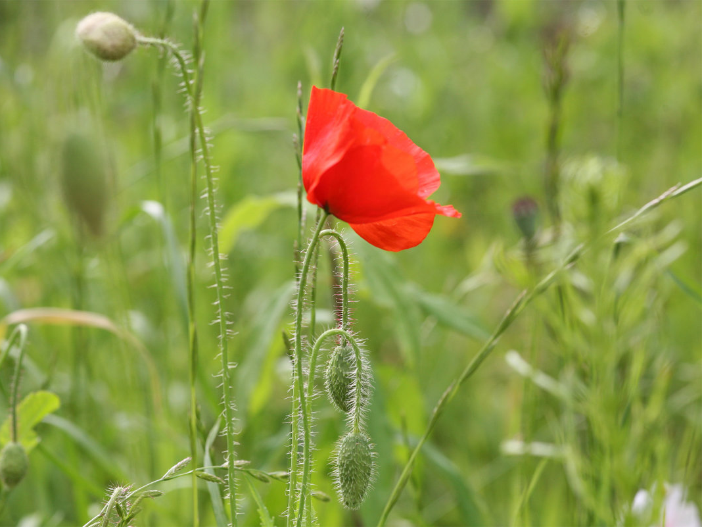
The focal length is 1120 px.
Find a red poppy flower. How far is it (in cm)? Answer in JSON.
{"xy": [368, 173], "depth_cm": 35.7}
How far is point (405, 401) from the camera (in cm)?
57.1
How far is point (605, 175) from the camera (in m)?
0.54
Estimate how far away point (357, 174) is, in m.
0.36
